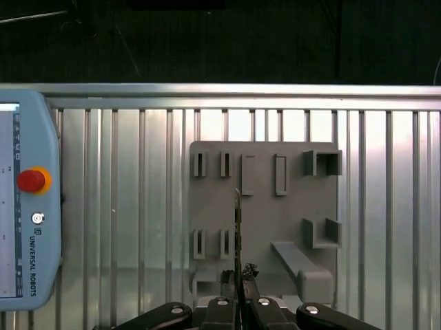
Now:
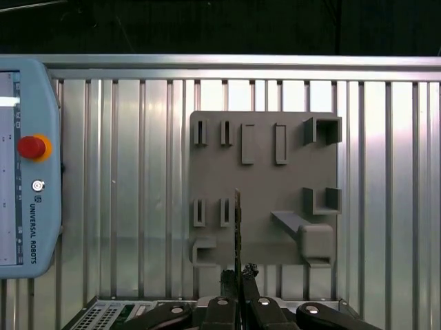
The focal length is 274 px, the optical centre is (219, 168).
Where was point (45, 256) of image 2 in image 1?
[45, 288]
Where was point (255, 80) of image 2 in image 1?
[256, 109]
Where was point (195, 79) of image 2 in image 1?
[195, 108]
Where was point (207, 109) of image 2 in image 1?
[206, 139]
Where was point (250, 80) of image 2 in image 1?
[250, 109]
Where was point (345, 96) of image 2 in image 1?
[345, 125]
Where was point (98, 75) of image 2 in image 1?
[97, 105]
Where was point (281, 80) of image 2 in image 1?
[281, 109]
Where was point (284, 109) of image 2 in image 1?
[285, 139]
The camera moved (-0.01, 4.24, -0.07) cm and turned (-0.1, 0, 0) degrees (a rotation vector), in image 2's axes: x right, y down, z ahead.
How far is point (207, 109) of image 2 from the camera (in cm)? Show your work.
Same point in image 1: (206, 139)
Lens distortion: small
Corrected for the turn = (206, 139) rotated by (0.1, 0, 0) degrees = (206, 139)
Shift in y = 139 - 109 = 30 px
Pixels from centre = 139 - 168 = -29 px
Depth = (focal length * move down - pixels from centre * move ahead) / shift = (274 * 4.24 - (-29) * (-0.07)) / 30 = (1161.76 - 2.03) / 30 = 1159.73 / 30 = 38.7 cm
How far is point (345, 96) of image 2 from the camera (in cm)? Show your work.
Same point in image 1: (345, 125)
Lens distortion: small
Corrected for the turn = (345, 125) rotated by (0.1, 0, 0) degrees = (345, 125)
Shift in y = 125 - 96 = 29 px
Pixels from centre = 125 - 168 = -43 px
Depth = (focal length * move down - pixels from centre * move ahead) / shift = (274 * 4.24 - (-43) * (-0.07)) / 29 = (1161.76 - 3.01) / 29 = 1158.75 / 29 = 40.0 cm
